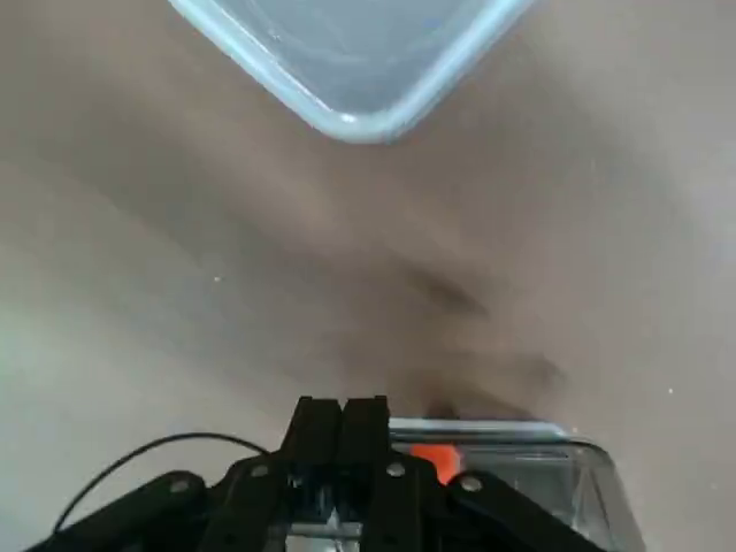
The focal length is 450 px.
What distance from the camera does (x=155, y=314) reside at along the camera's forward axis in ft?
0.77

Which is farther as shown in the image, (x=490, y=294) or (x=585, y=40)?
(x=490, y=294)

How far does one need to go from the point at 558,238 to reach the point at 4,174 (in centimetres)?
24.3

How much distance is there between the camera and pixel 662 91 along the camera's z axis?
14.3 cm

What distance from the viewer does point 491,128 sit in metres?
0.16

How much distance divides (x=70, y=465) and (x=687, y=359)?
0.42 metres

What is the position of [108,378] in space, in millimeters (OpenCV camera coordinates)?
(-163, 61, 273)

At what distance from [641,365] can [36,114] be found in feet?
0.94

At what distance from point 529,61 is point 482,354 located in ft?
0.43

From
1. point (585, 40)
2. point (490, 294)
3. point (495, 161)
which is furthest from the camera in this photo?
point (490, 294)

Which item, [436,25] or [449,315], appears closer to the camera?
[436,25]

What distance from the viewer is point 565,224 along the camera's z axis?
17.4 centimetres

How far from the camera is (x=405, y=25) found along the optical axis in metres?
0.14

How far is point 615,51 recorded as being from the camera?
13.9 centimetres

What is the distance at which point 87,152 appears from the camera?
18.6 centimetres

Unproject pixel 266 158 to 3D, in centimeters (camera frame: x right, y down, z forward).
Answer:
(-4.2, -4.9, 17.6)

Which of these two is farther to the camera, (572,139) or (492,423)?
(492,423)

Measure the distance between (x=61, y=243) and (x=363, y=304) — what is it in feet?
0.50

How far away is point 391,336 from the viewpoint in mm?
220

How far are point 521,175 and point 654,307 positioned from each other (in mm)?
87

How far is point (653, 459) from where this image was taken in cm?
24.4

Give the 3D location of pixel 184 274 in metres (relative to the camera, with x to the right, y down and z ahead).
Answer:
(-0.091, -0.003, 0.217)

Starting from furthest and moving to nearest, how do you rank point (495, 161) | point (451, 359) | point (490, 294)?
point (451, 359), point (490, 294), point (495, 161)
